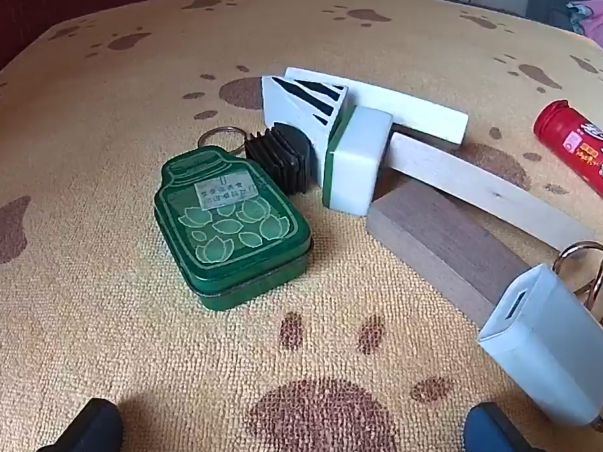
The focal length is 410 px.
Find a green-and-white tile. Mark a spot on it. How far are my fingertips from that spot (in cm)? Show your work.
Where the fingertips would meet: at (291, 391), depth ~ 13.1 cm
Green-and-white tile: at (354, 159), depth ~ 13.5 cm
Forward = object depth - fingertip depth = 13.5 - 13.1 = 0.4 cm
Right of the fingertips ~ 2.2 cm
Down from the fingertips ~ -7.9 cm
Total distance = sqrt(forward**2 + right**2 + down**2) = sqrt(0.4**2 + 2.2**2 + (-7.9)**2) = 8.2 cm
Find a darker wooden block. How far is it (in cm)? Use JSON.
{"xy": [449, 244], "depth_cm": 13.0}
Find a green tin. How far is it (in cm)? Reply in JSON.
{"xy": [230, 228], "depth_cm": 12.6}
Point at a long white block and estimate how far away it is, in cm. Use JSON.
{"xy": [413, 110], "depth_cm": 16.2}
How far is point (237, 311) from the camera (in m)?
0.130
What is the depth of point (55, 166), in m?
0.178
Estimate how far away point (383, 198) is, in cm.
14.2
